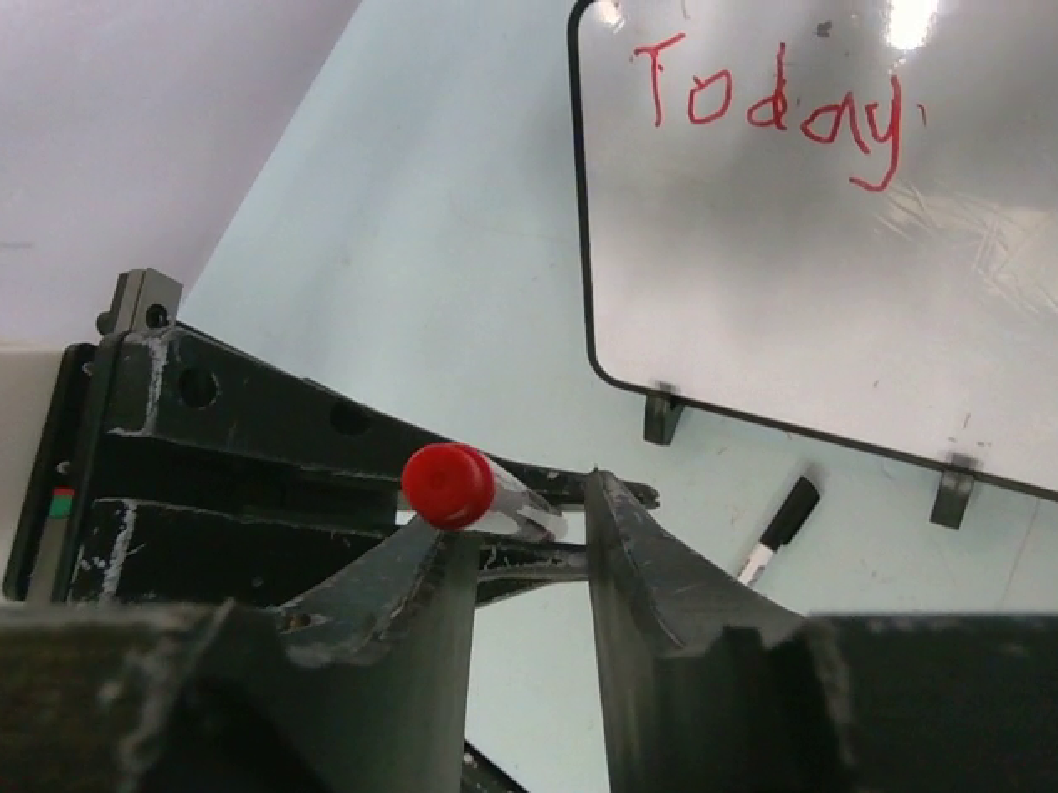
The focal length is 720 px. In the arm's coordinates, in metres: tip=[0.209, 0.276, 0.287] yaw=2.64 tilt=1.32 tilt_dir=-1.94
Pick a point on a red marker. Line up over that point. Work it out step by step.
Red marker: at (464, 492)
Spot straight below the gripper: (773, 620)
Offset right in the image ≈ 0.013 m, ignoring height (the point only appears left of the landing spot because of the viewpoint)
Offset up in the image ≈ -0.016 m, ignoring height (the point only appears above the landing spot because of the viewpoint)
Image right, in the arm's axes = (cos(yaw), sin(yaw)) = (cos(2.64), sin(2.64)) = (-0.877, 0.481)
Image up, in the arm's axes = (-sin(yaw), cos(yaw)) = (-0.481, -0.877)
Move = offset right × image right + offset up × image up = 0.013 × (-0.877, 0.481) + (-0.016) × (-0.481, -0.877) = (-0.004, 0.020) m
New position = tip + move = (0.209, 0.276) + (-0.004, 0.020) = (0.205, 0.296) m
Distance to move = √((-0.004)² + 0.020²) = 0.02040 m
Already lined up (within 0.02 m)? 0.02040 ≥ 0.02, so no
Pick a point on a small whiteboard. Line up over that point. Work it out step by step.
Small whiteboard: at (913, 184)
Spot straight below the gripper: (773, 620)
Offset right in the image ≈ 0.096 m
Offset up in the image ≈ 0.151 m
Image right, in the arm's axes = (cos(yaw), sin(yaw)) = (cos(2.64), sin(2.64)) = (-0.877, 0.481)
Image up, in the arm's axes = (-sin(yaw), cos(yaw)) = (-0.481, -0.877)
Move = offset right × image right + offset up × image up = 0.096 × (-0.877, 0.481) + 0.151 × (-0.481, -0.877) = (-0.157, -0.086) m
New position = tip + move = (0.209, 0.276) + (-0.157, -0.086) = (0.052, 0.190) m
Distance to move = √((-0.157)² + (-0.086)²) = 0.179 m
Already lined up (within 0.02 m)? 0.179 ≥ 0.02, so no
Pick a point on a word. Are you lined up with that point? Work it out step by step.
Word: at (764, 116)
Spot straight below the gripper: (773, 620)
Offset right in the image ≈ 0.047 m
Offset up in the image ≈ 0.190 m
Image right, in the arm's axes = (cos(yaw), sin(yaw)) = (cos(2.64), sin(2.64)) = (-0.877, 0.481)
Image up, in the arm's axes = (-sin(yaw), cos(yaw)) = (-0.481, -0.877)
Move = offset right × image right + offset up × image up = 0.047 × (-0.877, 0.481) + 0.190 × (-0.481, -0.877) = (-0.133, -0.144) m
New position = tip + move = (0.209, 0.276) + (-0.133, -0.144) = (0.076, 0.132) m
Distance to move = √((-0.133)² + (-0.144)²) = 0.196 m
Lined up (within 0.02 m)? 0.196 ≥ 0.02, so no
